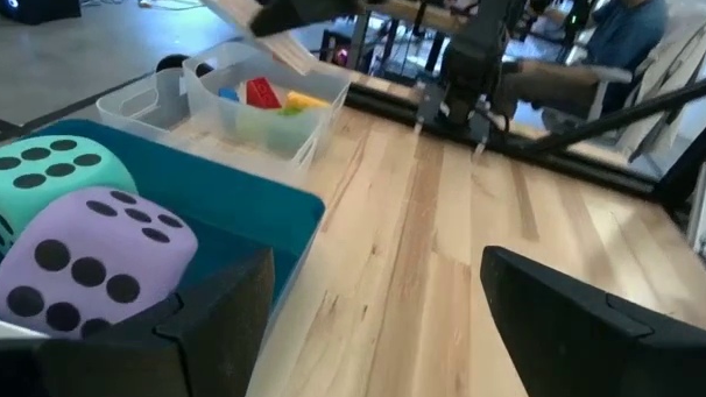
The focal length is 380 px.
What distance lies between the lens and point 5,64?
2.180 metres

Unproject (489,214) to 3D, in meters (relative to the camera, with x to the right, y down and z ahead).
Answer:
(0.176, 0.021, 0.486)

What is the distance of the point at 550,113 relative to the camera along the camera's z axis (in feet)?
6.707

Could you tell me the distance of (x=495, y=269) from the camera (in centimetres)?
10.0

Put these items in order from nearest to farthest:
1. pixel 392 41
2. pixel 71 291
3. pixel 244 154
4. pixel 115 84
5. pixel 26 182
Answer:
pixel 71 291, pixel 26 182, pixel 244 154, pixel 115 84, pixel 392 41

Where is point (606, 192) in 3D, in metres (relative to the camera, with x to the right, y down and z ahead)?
(0.409, -0.009, 0.608)

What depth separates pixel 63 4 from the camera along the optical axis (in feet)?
9.440

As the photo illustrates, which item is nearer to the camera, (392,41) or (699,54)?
(699,54)

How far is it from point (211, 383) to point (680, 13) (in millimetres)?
2635

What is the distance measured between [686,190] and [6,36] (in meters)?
3.542

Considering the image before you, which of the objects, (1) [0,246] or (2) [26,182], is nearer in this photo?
(2) [26,182]

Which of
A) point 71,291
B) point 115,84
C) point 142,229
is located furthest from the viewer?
point 115,84

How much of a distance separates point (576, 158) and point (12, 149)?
735 mm

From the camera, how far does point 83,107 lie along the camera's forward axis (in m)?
2.002

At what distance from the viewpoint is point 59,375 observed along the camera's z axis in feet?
0.119

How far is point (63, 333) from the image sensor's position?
19.7 cm

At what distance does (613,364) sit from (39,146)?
0.352m

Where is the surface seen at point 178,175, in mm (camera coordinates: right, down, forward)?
(-159, -21, 342)

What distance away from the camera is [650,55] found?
1887 mm

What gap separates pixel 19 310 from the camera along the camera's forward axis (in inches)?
7.55

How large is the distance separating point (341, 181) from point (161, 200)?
8.16 inches

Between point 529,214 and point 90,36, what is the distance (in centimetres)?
335.1
